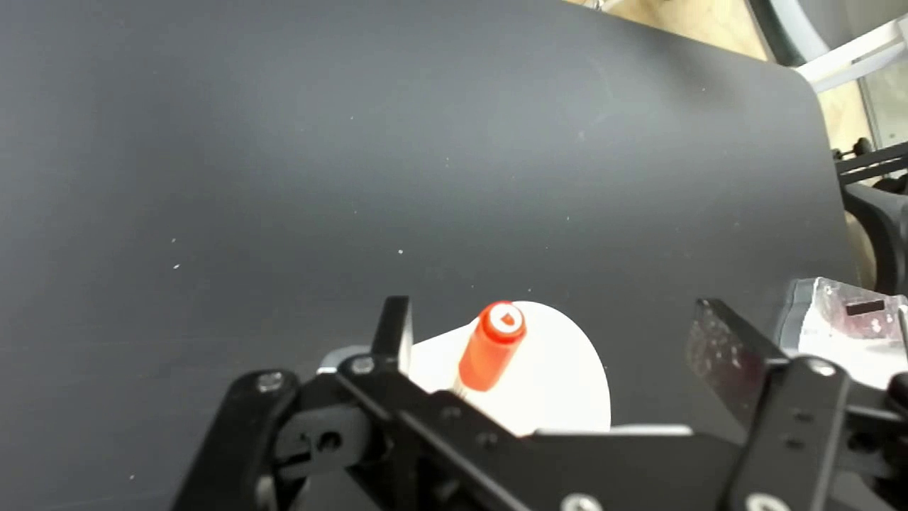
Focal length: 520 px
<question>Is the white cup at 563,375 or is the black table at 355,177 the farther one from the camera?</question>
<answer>Ranking the white cup at 563,375 and the black table at 355,177 by depth, the farther comes out as the black table.</answer>
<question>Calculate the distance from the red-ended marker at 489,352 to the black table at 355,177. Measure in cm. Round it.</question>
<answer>A straight line from the red-ended marker at 489,352 to the black table at 355,177 would be 16 cm long.</answer>
